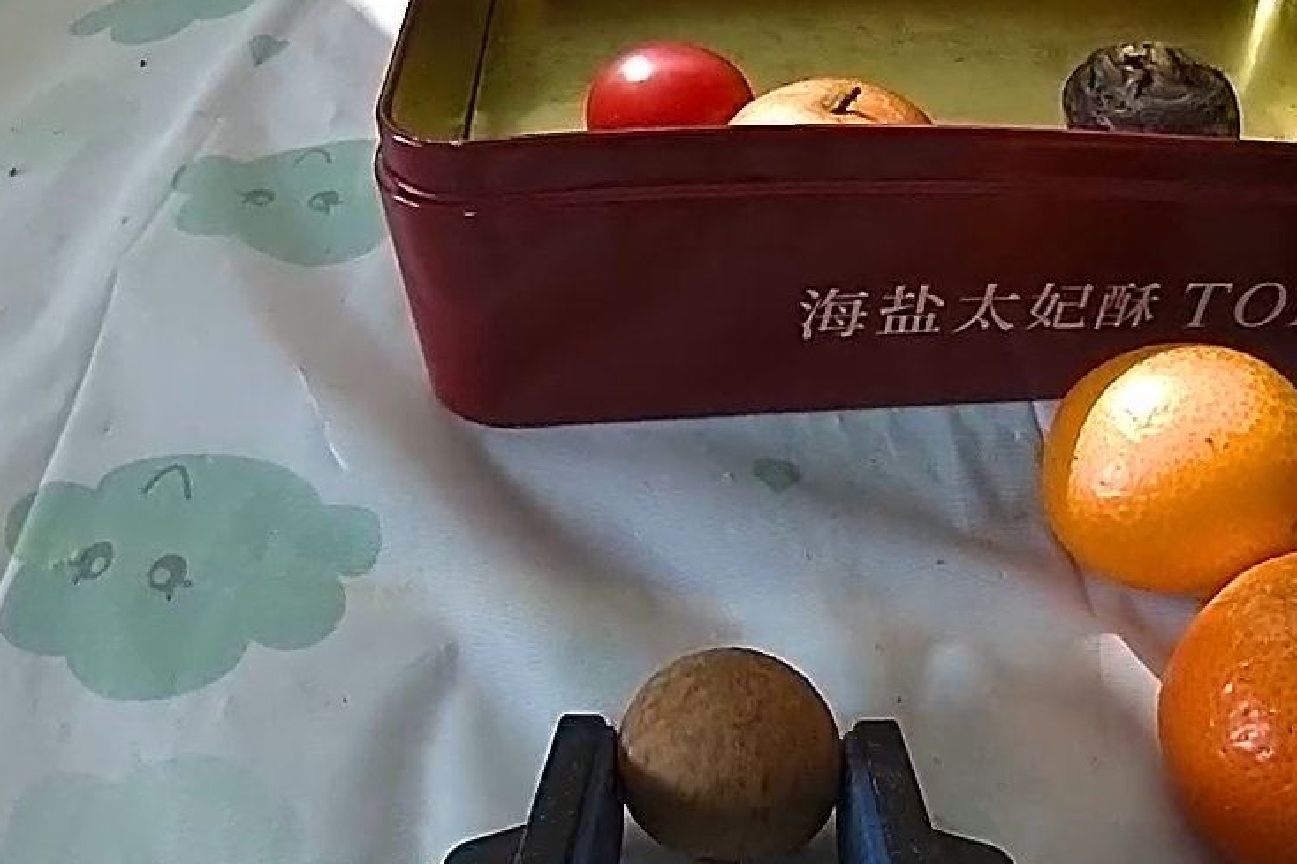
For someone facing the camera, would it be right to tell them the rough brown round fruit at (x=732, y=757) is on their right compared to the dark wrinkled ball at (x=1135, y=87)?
Yes.
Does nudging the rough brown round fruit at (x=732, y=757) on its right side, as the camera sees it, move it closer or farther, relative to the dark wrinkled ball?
Farther.
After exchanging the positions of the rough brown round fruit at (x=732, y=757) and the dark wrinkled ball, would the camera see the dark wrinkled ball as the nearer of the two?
Yes.
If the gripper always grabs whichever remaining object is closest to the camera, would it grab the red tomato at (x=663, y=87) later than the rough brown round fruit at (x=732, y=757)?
Yes.
